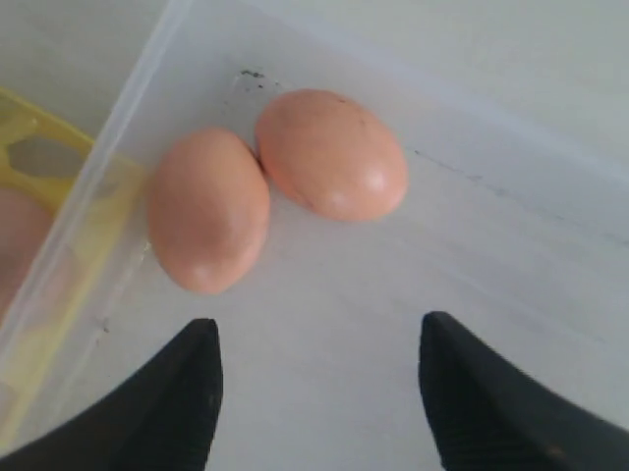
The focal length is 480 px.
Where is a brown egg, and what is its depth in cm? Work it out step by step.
Position in the image: (208, 191)
Edge pixels: (208, 129), (208, 292)
Size in pixels = 292 - 129 = 163 px
Real size: about 5.8 cm
Distance from the camera = focal length * real size / size in pixels = 480 * 5.8 / 163 = 17.1 cm
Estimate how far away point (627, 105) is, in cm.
20.4
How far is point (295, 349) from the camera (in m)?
0.200
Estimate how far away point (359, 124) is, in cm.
16.2
